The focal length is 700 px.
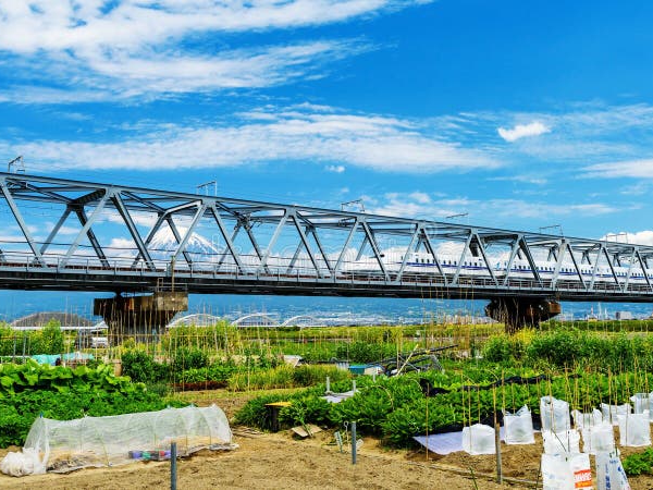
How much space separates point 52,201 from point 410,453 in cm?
3400

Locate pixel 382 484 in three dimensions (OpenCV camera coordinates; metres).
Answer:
(0.79, 3.37, 9.85)

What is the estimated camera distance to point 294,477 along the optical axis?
1039 centimetres

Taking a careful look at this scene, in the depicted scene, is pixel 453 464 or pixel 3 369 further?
pixel 3 369

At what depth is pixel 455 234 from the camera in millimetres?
62194

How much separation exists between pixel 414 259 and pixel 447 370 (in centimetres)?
4242

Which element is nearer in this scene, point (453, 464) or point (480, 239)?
point (453, 464)

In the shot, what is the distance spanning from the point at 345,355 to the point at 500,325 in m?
12.7

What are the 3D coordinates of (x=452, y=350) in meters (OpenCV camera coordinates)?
(5.45, 4.55, 30.16)

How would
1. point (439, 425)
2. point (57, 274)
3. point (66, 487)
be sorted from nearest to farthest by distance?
point (66, 487), point (439, 425), point (57, 274)

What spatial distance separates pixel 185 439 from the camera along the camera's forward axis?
1281cm

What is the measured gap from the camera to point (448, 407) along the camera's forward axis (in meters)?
12.8

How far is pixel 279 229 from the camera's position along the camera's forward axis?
4492cm

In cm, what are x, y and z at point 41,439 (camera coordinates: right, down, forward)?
(-465, 318, 1167)

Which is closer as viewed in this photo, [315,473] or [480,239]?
[315,473]

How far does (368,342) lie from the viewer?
1543 inches

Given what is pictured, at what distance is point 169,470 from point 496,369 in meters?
9.86

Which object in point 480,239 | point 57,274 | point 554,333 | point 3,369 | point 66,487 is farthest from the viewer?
point 480,239

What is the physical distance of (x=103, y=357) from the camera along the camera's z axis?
2398 cm

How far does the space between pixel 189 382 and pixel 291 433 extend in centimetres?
1004

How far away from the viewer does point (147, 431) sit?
12527mm

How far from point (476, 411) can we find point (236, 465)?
4536mm

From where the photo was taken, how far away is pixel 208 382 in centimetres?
2447
